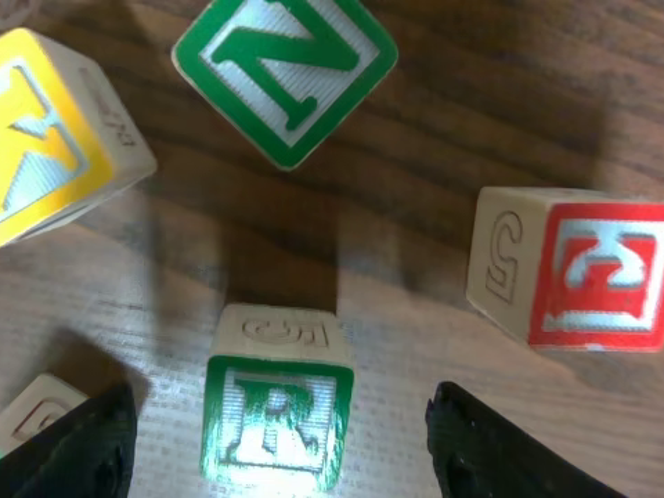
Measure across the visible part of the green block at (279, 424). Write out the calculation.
Actual span ≈ 3.0 cm
Endpoints: (203, 417), (347, 431)
Apparent span = √((347 - 203)² + (431 - 417)²) = 145 px
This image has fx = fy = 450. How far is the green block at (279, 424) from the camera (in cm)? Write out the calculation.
Depth = focal length × actual span / apparent span = 450 × 3.0 / 145 = 9.3 cm
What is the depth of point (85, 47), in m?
0.10
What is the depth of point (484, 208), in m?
0.11
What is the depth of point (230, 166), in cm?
11.2
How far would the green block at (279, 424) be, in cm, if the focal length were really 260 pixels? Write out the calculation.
Depth = focal length × actual span / apparent span = 260 × 3.0 / 145 = 5.4 cm
